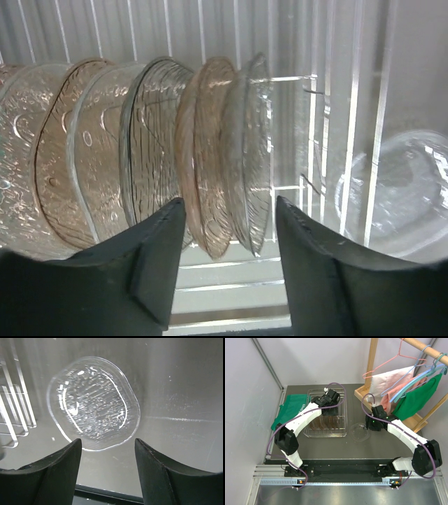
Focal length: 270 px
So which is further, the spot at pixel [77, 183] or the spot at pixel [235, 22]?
the spot at pixel [235, 22]

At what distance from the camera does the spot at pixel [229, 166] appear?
15.7 centimetres

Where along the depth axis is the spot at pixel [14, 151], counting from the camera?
18.8 centimetres

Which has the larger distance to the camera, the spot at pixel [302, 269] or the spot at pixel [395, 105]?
the spot at pixel [395, 105]

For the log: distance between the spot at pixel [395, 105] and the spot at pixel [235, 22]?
18.9 centimetres

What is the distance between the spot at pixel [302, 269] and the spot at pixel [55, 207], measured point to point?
15.0 centimetres

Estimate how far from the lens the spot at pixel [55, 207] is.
16.5 centimetres

